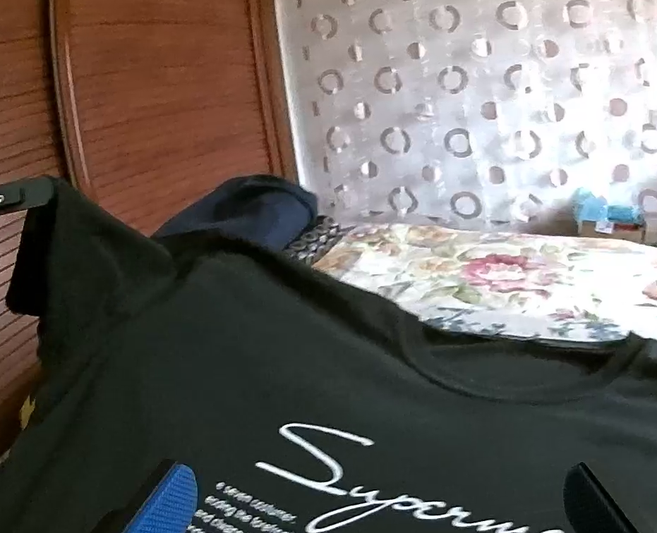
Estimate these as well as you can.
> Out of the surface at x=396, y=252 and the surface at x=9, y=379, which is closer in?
surface at x=9, y=379
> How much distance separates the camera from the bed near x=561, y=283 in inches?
37.6
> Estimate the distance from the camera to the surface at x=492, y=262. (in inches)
44.3
